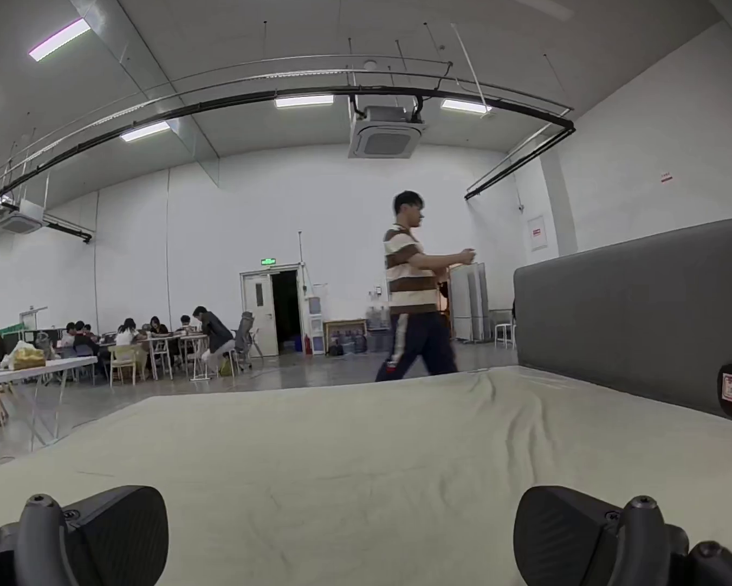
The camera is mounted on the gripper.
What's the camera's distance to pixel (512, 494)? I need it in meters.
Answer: 0.414 m.
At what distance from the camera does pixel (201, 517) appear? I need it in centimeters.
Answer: 37.3 cm.
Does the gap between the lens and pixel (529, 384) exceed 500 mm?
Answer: Yes.
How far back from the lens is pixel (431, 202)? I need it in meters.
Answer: 7.729 m.
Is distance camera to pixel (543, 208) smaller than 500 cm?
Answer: No.
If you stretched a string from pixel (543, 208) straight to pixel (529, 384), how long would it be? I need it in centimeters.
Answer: 771.4 cm.
